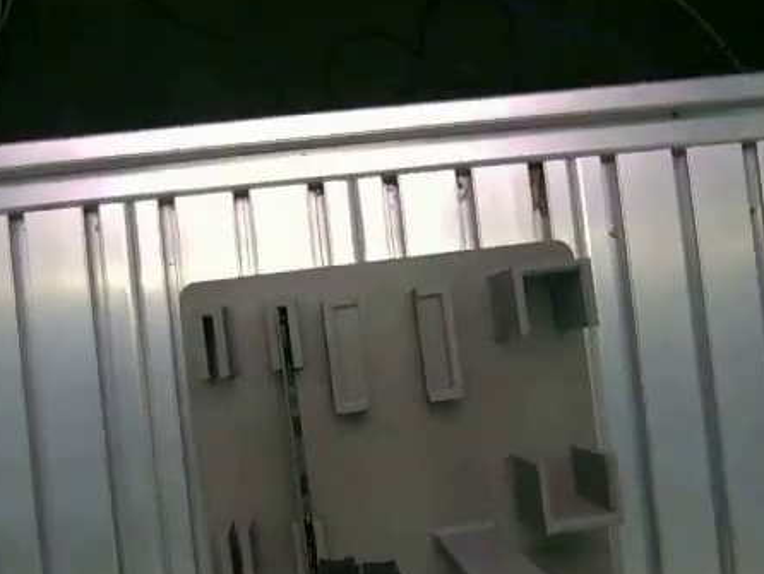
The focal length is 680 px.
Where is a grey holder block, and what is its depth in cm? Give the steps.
Position in the image: (554, 504)
Edges: (515, 498), (615, 484)
Apparent span = sqrt((615 - 515)**2 + (498 - 484)**2) = 101 px
Physical span ~ 4.8 cm
Depth = focal length * physical span / apparent span = 680 * 4.8 / 101 = 32.3 cm
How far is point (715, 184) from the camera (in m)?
0.365
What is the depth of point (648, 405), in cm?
36.0
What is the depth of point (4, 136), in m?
1.191
